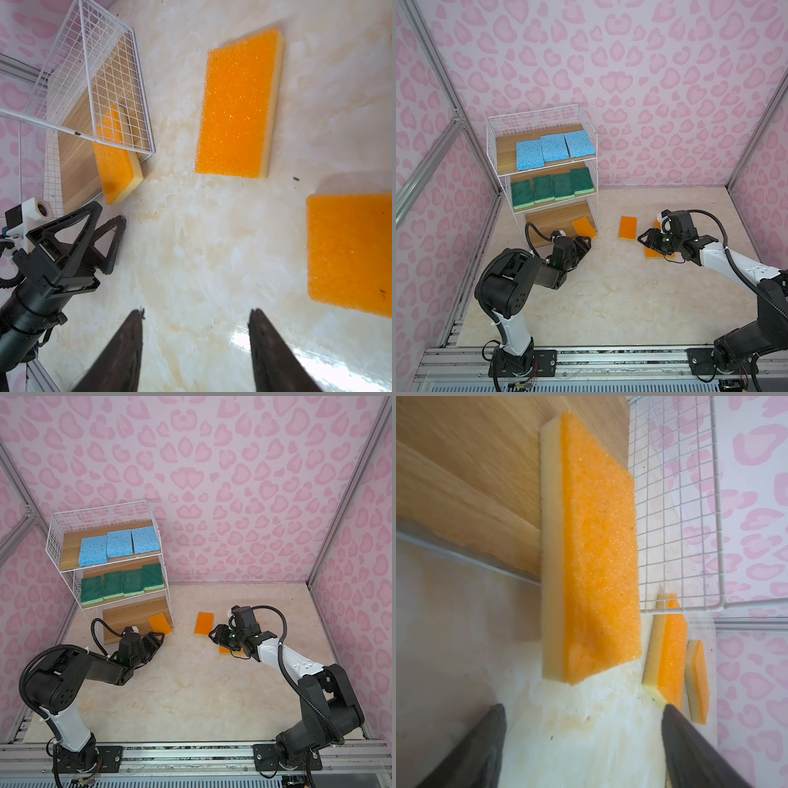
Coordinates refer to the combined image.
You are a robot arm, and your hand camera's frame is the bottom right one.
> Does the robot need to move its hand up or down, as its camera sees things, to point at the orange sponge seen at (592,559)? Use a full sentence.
To face the orange sponge seen at (592,559) head-on, the arm should shift in its camera frame up.
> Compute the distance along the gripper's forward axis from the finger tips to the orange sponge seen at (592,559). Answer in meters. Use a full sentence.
Only counting the approach direction, the orange sponge seen at (592,559) is forward of the fingertip plane by 0.039 meters.
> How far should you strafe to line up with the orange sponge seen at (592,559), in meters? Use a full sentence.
The TCP must translate sideways to align with the orange sponge seen at (592,559), by 0.006 meters right.
